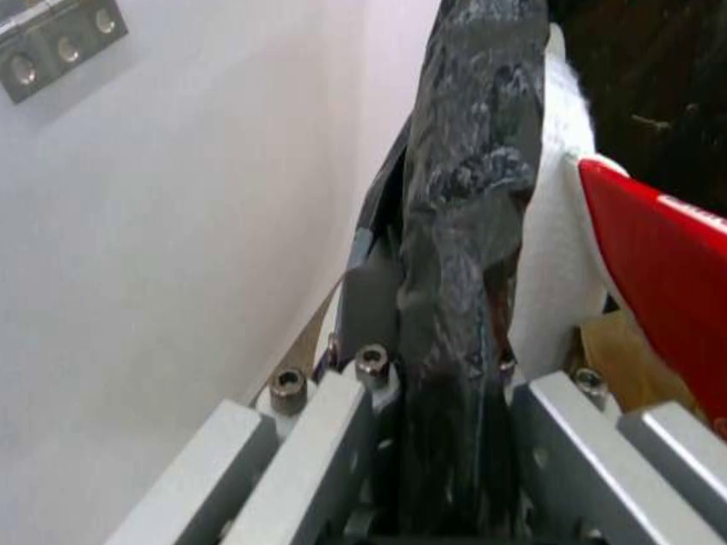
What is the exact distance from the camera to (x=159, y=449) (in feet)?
1.25

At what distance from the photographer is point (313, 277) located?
493 millimetres

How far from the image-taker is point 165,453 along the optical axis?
1.264ft

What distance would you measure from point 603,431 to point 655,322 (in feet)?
0.21

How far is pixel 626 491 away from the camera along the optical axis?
6.4 centimetres

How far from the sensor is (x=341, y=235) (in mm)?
501

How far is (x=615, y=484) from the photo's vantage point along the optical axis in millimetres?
65

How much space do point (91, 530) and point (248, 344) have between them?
6.82 inches

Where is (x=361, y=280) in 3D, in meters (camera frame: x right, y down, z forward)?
(0.000, 0.002, 0.123)

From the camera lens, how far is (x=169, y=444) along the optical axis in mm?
386

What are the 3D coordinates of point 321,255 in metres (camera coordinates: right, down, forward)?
(-0.048, -0.015, 0.488)

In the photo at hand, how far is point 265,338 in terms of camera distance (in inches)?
18.21

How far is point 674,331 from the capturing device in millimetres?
115

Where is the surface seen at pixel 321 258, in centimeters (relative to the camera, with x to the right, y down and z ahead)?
(-4.8, -1.2, 49.0)
